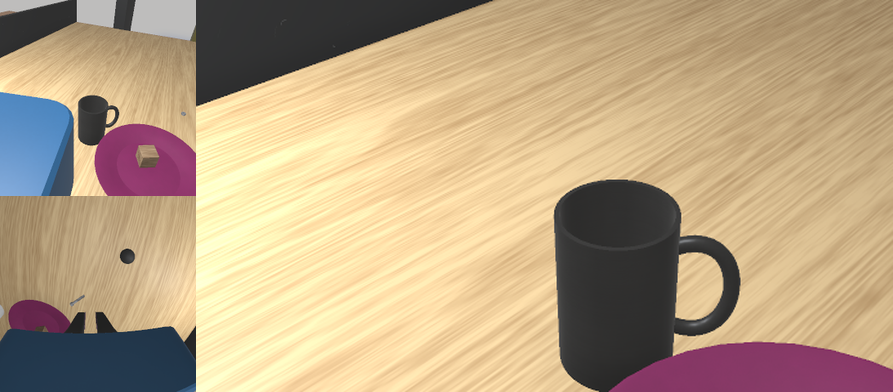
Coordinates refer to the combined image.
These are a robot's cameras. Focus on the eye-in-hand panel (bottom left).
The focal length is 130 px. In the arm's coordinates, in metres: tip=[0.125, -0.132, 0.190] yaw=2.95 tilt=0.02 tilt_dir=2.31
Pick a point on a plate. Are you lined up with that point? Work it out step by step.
Plate: at (36, 317)
Where the gripper would land: (88, 261)
Gap right in the picture ~ -0.184 m
Gap up in the picture ~ -0.186 m
Picture right, in the arm's axes = (cos(yaw), sin(yaw)) = (cos(2.95), sin(2.95)) = (-0.982, 0.190)
Picture up, in the arm's axes = (-sin(yaw), cos(yaw)) = (-0.190, -0.982)
Move = gap right * picture right + gap up * picture up = -0.184 * (-0.982, 0.190) + (-0.186) * (-0.190, -0.982) = (0.216, 0.148) m
New position = tip + move = (0.125, -0.132) + (0.216, 0.148) = (0.341, 0.016) m
Distance to move = sqrt(0.216**2 + 0.148**2) = 0.262 m
Lined up (within 0.02 m)? 0.262 >= 0.02, so no
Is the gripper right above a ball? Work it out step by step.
Ball: at (127, 256)
Where the gripper would land: (88, 261)
Gap right in the picture ~ 0.094 m
Gap up in the picture ~ 0.022 m
Picture right, in the arm's axes = (cos(yaw), sin(yaw)) = (cos(2.95), sin(2.95)) = (-0.982, 0.190)
Picture up, in the arm's axes = (-sin(yaw), cos(yaw)) = (-0.190, -0.982)
Move = gap right * picture right + gap up * picture up = 0.094 * (-0.982, 0.190) + 0.022 * (-0.190, -0.982) = (-0.096, -0.004) m
New position = tip + move = (0.125, -0.132) + (-0.096, -0.004) = (0.029, -0.136) m
Distance to move = sqrt((-0.096)**2 + (-0.004)**2) = 0.096 m
Lined up (within 0.02 m)? 0.096 >= 0.02, so no
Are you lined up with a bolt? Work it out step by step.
Bolt: at (76, 300)
Where the gripper would land: (88, 261)
Gap right in the picture ~ -0.039 m
Gap up in the picture ~ -0.115 m
Picture right, in the arm's axes = (cos(yaw), sin(yaw)) = (cos(2.95), sin(2.95)) = (-0.982, 0.190)
Picture up, in the arm's axes = (-sin(yaw), cos(yaw)) = (-0.190, -0.982)
Move = gap right * picture right + gap up * picture up = -0.039 * (-0.982, 0.190) + (-0.115) * (-0.190, -0.982) = (0.060, 0.106) m
New position = tip + move = (0.125, -0.132) + (0.060, 0.106) = (0.185, -0.026) m
Distance to move = sqrt(0.060**2 + 0.106**2) = 0.122 m
Lined up (within 0.02 m)? 0.122 >= 0.02, so no
